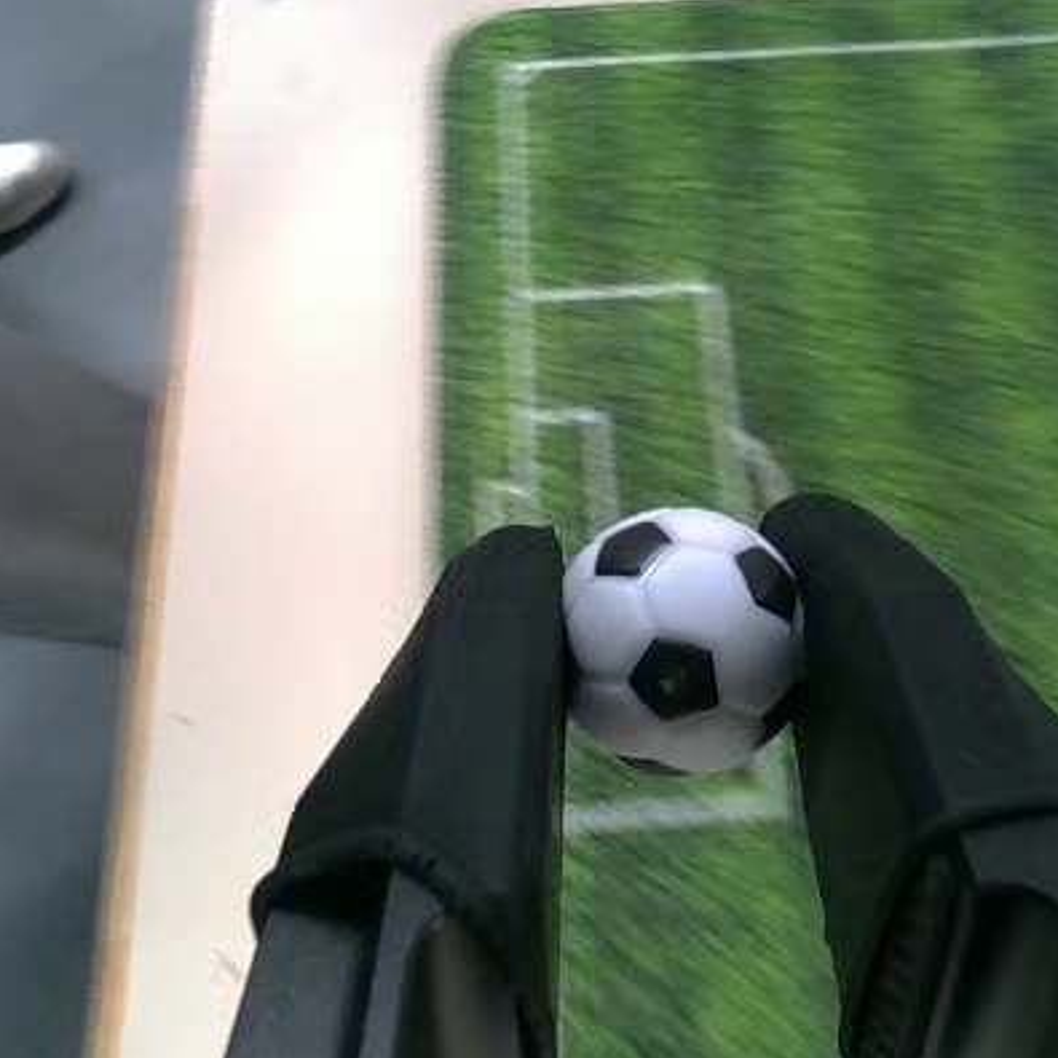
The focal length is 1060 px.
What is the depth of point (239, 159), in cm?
19.2
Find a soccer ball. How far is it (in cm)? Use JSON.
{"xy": [681, 601], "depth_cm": 8.2}
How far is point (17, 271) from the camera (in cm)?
98.7
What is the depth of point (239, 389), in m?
0.17
